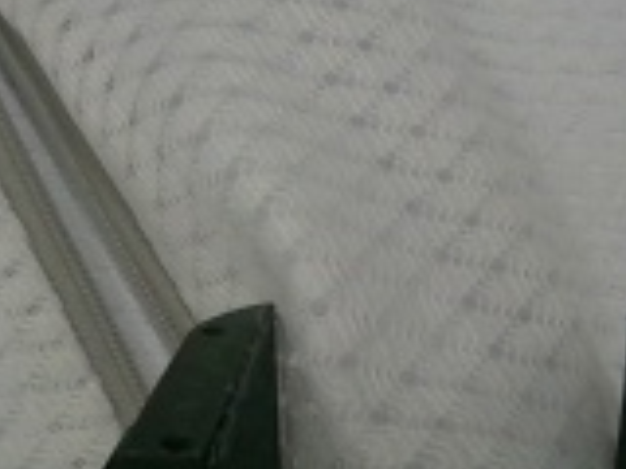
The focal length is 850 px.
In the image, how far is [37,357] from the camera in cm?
12.5

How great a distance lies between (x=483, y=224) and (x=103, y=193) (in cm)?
5.8

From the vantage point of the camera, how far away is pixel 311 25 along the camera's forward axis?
0.134 metres

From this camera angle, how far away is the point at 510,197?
0.410 ft

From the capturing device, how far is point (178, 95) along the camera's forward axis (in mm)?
129

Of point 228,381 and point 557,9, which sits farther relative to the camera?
point 557,9

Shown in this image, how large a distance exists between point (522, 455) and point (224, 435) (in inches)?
1.44

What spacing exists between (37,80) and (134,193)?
0.028 metres

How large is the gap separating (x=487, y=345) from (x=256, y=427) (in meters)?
0.029

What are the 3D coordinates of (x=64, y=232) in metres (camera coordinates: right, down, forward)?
(-0.037, 0.000, 0.131)

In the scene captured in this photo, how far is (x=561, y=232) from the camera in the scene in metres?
0.130

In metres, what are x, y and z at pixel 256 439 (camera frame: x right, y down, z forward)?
(-0.005, 0.020, 0.082)

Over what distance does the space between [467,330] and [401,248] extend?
0.080 feet

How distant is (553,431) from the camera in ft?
0.299

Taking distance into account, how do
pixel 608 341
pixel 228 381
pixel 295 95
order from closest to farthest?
1. pixel 228 381
2. pixel 608 341
3. pixel 295 95

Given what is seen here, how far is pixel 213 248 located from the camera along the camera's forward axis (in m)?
0.121

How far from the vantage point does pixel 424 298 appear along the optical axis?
103 millimetres

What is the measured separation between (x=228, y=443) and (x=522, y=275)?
0.047 metres

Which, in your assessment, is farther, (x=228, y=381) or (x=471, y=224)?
(x=471, y=224)

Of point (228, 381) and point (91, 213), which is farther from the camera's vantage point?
point (91, 213)

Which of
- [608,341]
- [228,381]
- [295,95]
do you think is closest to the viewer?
[228,381]

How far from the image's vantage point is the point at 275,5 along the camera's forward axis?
13.6 centimetres

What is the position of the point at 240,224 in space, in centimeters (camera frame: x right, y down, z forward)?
(-1.0, -0.1, 11.9)
